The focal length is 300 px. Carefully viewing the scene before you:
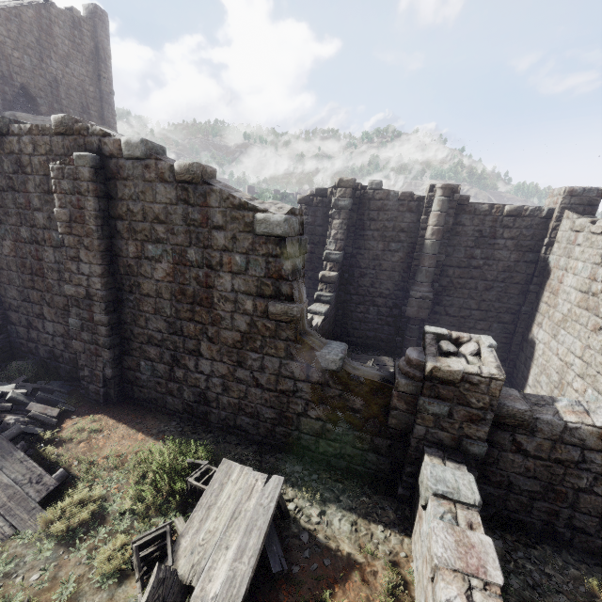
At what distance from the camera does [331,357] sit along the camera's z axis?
670cm

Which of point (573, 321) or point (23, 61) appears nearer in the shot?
point (573, 321)

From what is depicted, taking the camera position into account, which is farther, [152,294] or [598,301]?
[598,301]

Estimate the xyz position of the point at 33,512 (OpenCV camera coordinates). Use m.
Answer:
(-4.80, 3.79, 5.40)

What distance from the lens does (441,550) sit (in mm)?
4094

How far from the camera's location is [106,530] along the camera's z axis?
5.34 m

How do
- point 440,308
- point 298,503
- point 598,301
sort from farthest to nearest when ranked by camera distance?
point 440,308 → point 598,301 → point 298,503

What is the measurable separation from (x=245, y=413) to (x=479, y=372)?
5536 mm

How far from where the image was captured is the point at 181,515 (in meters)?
5.75

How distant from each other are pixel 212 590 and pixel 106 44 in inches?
1452

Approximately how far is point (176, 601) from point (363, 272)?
13.5 m

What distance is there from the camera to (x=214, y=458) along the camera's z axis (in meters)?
6.88

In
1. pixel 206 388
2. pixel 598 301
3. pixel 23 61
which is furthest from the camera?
pixel 23 61

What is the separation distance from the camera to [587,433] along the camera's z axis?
18.1ft

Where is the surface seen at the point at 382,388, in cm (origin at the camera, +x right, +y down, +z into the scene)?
(176, 188, 652)

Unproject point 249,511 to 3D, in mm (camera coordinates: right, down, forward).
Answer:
(-886, 3634, 5203)

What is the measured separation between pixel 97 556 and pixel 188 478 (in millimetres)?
1655

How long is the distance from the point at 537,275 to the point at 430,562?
12859mm

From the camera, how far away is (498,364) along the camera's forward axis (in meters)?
5.70

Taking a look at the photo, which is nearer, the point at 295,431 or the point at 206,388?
the point at 295,431

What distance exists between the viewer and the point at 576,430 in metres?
5.58

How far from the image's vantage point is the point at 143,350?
8.46m

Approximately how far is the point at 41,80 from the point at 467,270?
30922mm
